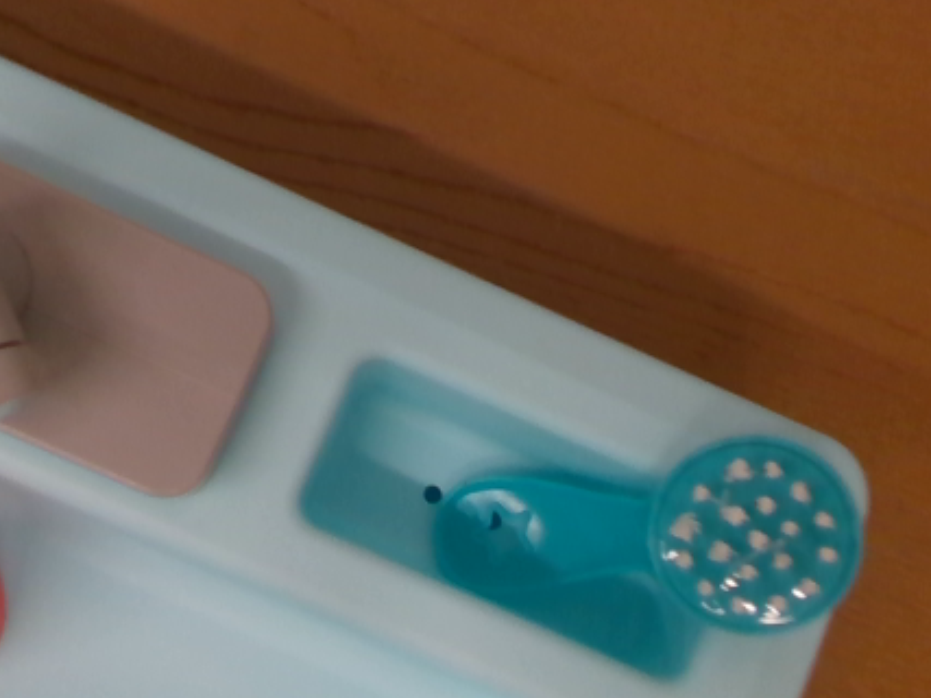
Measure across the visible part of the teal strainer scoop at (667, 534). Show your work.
True span ≈ 9.8 cm
Edge pixels: (437, 534), (862, 534)
Span in pixels = 862 - 437 = 425 px
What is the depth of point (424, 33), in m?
0.396
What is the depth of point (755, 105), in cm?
39.8
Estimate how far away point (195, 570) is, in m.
0.343
